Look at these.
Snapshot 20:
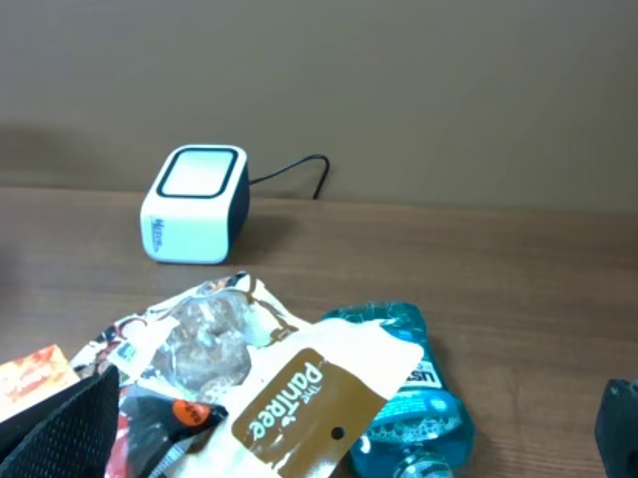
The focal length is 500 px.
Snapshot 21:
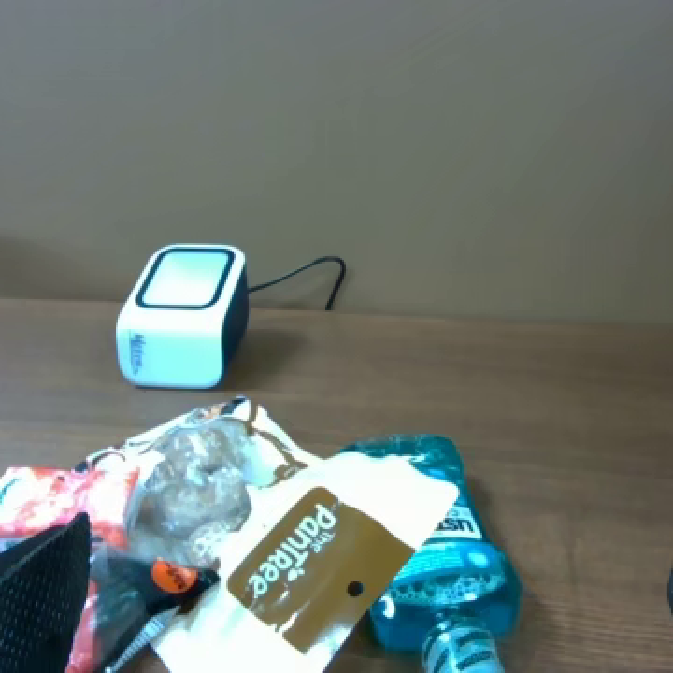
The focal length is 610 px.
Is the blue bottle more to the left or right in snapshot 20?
Right
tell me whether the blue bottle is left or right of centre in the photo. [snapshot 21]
Right
